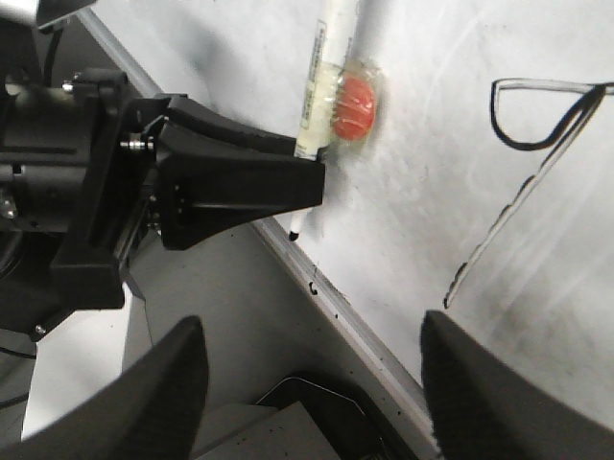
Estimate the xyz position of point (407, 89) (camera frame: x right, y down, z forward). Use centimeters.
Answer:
(4.1, -5.6, 20.1)

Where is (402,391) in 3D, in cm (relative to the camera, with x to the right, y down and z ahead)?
(4.7, 8.8, 24.2)

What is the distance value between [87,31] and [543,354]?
1.545 feet

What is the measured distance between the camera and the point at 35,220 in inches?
7.75

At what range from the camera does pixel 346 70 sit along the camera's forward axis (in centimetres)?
20.6

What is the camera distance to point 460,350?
0.298 feet

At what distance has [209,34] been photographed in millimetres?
304

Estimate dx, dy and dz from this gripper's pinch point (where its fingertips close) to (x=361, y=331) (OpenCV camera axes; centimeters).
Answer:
(2.7, 2.9, 14.2)

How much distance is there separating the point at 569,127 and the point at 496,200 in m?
0.037

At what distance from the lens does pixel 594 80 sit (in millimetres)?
149

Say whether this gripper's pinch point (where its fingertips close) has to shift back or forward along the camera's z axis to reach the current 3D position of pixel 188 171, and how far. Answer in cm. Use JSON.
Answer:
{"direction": "forward", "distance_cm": 7.4}

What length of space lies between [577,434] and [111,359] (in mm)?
421

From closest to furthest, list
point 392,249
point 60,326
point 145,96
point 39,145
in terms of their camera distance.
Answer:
point 39,145, point 392,249, point 145,96, point 60,326

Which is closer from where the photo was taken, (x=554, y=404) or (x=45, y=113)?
(x=554, y=404)

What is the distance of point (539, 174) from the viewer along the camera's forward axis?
16.8 cm

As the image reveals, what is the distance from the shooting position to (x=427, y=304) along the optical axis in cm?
22.1

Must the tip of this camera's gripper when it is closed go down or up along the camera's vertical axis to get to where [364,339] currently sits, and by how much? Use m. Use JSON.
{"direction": "down", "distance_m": 0.034}

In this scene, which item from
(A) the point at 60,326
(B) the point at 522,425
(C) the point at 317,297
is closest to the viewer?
(B) the point at 522,425

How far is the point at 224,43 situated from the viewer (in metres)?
0.293

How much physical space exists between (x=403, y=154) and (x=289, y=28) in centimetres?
9.5

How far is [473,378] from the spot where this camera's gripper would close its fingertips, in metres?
0.045

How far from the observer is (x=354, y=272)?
254 mm

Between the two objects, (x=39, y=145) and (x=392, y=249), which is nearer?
(x=39, y=145)

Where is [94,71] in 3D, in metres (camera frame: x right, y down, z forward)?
(-0.090, -0.062, 0.198)

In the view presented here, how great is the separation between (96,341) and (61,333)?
4.0cm

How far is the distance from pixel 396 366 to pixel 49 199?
18.1cm

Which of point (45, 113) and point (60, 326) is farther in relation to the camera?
point (60, 326)
